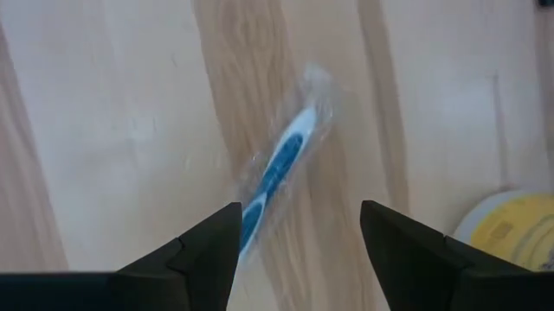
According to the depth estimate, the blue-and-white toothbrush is 7 in from the camera.
